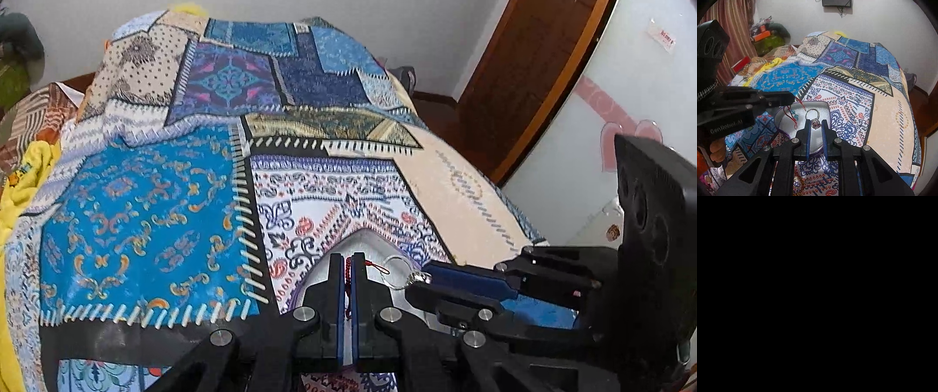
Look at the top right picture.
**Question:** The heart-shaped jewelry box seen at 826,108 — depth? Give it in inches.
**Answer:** around 6.3in

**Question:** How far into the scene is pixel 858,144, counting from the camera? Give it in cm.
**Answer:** around 14.5cm

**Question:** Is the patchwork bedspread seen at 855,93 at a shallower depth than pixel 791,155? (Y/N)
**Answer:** N

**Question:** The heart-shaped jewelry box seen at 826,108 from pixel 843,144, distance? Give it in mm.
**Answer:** around 92mm

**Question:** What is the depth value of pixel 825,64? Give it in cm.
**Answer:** around 39.2cm

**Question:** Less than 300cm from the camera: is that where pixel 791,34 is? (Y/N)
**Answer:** Y

